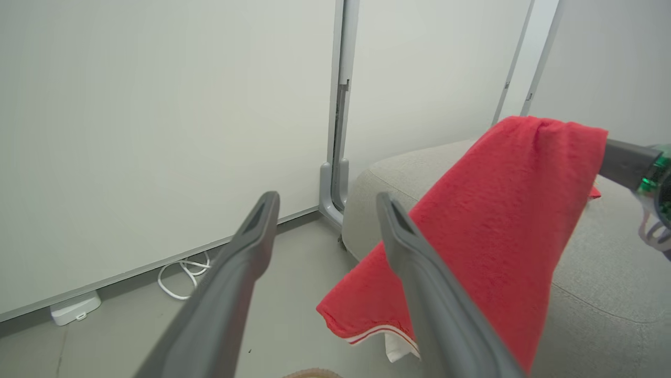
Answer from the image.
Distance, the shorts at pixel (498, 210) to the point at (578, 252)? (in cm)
Around 29.4 centimeters, point to point.
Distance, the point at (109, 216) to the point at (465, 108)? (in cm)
Around 138.8 centimeters, point to point.
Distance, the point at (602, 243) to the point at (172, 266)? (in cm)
Around 95.2 centimeters, point to point.
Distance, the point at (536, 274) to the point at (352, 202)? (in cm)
Around 48.6 centimeters, point to point.
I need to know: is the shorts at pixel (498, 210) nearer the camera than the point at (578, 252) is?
yes
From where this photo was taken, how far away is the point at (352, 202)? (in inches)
Maybe 25.0 inches.
